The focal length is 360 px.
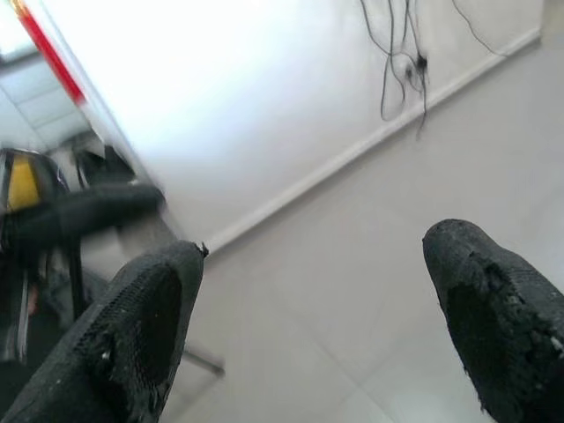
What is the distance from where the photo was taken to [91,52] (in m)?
0.90

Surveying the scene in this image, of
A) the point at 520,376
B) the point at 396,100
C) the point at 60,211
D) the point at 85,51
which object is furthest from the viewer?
the point at 396,100

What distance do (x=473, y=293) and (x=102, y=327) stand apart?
0.07m

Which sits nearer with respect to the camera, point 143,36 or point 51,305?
point 51,305

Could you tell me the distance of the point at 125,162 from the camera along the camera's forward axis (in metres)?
1.04

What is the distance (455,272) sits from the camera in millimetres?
81

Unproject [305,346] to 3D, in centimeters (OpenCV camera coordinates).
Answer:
(5.9, 36.7, 95.2)

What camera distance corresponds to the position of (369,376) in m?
0.86

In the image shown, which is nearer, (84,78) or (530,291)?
(530,291)

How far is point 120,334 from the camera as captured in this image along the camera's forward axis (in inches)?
2.47

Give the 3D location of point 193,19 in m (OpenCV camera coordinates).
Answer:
(-0.246, -0.518, 0.971)

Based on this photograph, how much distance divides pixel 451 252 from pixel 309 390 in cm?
90.0

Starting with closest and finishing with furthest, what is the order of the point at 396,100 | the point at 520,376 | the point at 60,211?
the point at 520,376 → the point at 60,211 → the point at 396,100

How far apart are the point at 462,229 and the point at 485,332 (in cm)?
2.6

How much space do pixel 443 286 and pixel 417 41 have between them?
1.59 m

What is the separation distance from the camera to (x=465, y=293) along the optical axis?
0.252 feet

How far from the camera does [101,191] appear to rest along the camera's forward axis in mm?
179

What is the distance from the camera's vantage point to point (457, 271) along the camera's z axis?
0.262 feet

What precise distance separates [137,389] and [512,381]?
0.07m

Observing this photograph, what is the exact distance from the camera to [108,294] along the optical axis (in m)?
0.07

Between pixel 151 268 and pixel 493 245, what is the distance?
7.4cm

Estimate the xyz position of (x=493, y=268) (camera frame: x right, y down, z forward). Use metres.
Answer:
(0.041, 0.012, 0.070)

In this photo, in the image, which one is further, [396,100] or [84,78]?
[396,100]
